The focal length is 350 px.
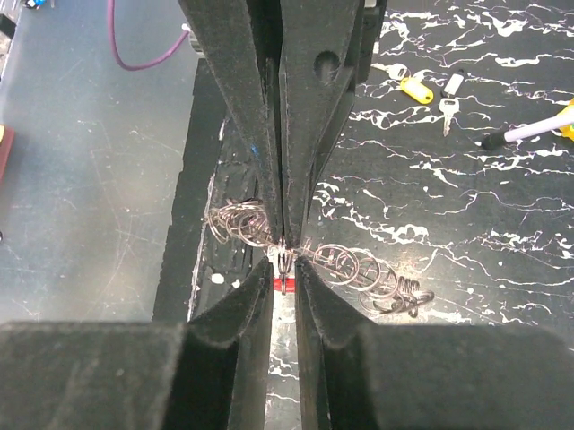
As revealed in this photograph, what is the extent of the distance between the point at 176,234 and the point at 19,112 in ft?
1.26

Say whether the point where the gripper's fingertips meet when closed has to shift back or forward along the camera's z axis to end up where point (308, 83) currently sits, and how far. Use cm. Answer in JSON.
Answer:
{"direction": "back", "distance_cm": 4.0}

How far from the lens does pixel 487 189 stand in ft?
1.45

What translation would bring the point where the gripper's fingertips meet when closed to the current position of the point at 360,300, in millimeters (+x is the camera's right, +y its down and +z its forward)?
(93, 83, 293)

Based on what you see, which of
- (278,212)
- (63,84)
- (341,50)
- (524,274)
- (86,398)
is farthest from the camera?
(63,84)

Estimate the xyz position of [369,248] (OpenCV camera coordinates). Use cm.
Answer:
(10.6, 3.9, 45.4)

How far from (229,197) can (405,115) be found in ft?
0.89

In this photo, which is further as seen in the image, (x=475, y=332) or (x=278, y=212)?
(x=278, y=212)

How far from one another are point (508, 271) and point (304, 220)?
0.38m

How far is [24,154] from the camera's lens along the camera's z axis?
585mm

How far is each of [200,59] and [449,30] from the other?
373mm

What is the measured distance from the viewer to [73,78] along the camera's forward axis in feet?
1.96

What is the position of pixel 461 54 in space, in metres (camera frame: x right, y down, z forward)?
(0.240, -0.227, 0.480)

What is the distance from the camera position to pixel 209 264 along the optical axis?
490 millimetres

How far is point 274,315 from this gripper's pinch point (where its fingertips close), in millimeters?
329

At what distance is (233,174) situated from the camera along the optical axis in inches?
20.06

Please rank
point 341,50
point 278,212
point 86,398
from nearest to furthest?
point 86,398 → point 341,50 → point 278,212

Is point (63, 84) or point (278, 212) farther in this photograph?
point (63, 84)

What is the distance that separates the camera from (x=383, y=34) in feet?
1.66

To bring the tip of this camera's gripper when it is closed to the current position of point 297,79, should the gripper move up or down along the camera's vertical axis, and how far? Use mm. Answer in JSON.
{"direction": "up", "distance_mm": 63}

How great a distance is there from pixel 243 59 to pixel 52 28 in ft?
2.38

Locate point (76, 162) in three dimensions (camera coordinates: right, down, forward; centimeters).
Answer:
(-34.0, -9.0, 56.2)

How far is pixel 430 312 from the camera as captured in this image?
427 millimetres

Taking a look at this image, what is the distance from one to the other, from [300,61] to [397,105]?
1.381 feet

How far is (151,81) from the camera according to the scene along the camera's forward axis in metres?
0.56

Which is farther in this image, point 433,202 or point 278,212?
point 433,202

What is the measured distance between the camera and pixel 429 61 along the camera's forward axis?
487 millimetres
